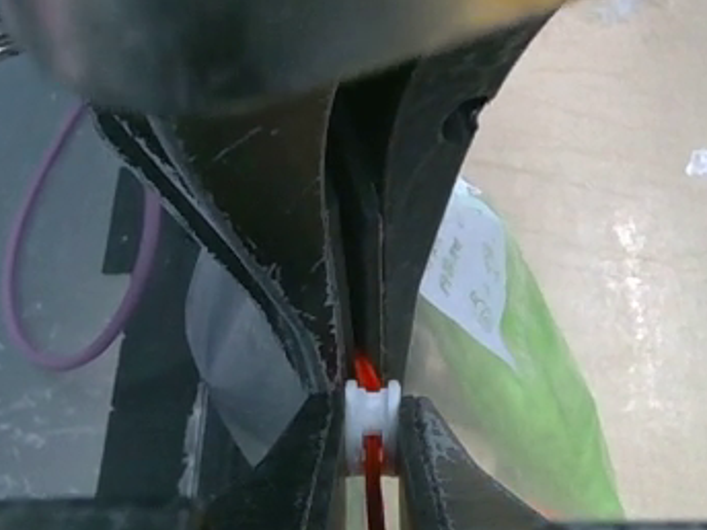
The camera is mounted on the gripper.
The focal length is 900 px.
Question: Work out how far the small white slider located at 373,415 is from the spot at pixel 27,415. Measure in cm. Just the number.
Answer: 37.1

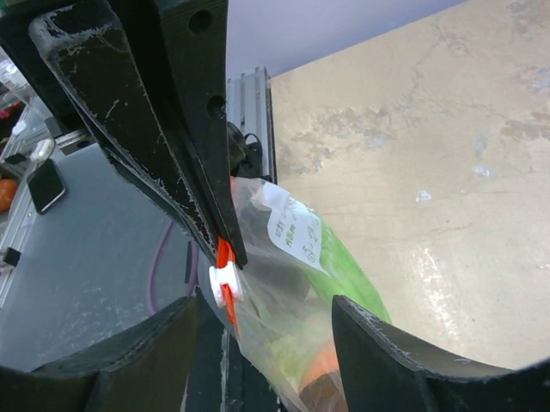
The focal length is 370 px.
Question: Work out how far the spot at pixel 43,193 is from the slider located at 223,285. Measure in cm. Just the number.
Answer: 75.8

